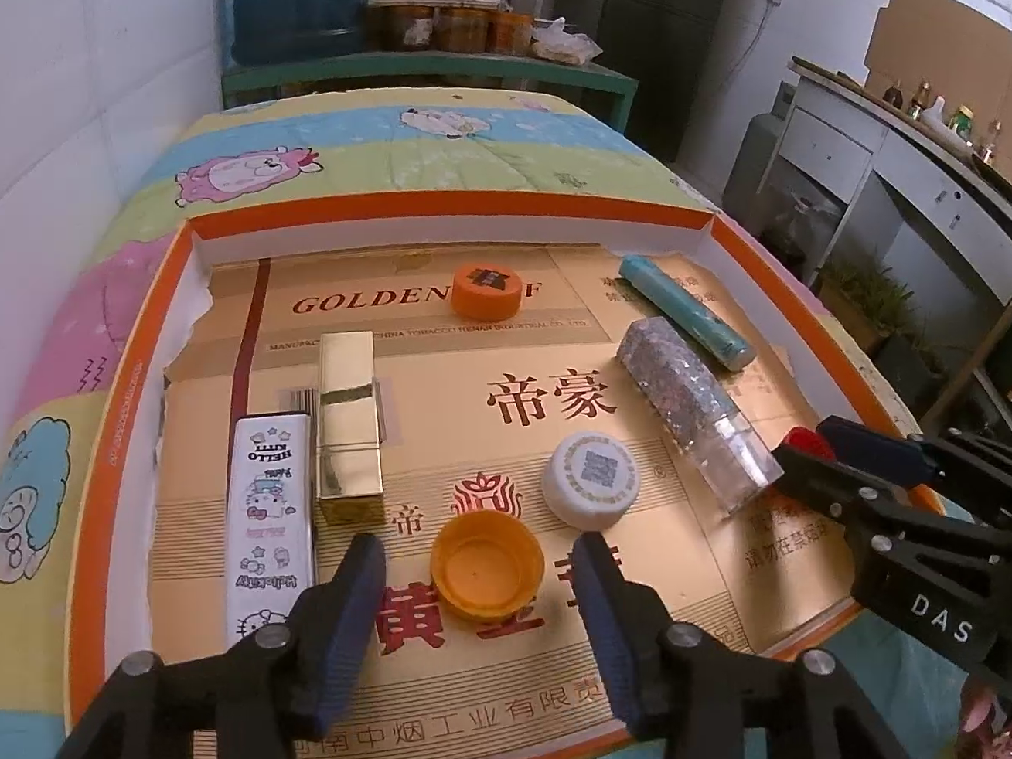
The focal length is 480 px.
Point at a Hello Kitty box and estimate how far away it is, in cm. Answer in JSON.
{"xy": [271, 508], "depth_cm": 12.0}
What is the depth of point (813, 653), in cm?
6.2
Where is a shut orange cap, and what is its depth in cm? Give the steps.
Position in the image: (485, 291)
Opposite edges: (452, 287), (521, 301)
Size in pixels = √((521 - 452)² + (301 - 287)²) = 70 px
Real size ≈ 2.9 cm
Depth = focal length × real size / size in pixels = 480 × 2.9 / 70 = 19.9 cm
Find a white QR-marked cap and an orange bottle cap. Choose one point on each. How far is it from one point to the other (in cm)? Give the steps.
White QR-marked cap: at (592, 481), depth ≈ 13.9 cm
Orange bottle cap: at (488, 566), depth ≈ 12.6 cm
Offset across the image ≈ 3.8 cm
Depth offset = 13.9 - 12.6 = 1.3 cm
Total distance = √(offset across the image² + depth offset²) = √(3.8² + 1.3²) = 4.0 cm
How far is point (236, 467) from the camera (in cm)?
12.5
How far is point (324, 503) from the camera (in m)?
0.122
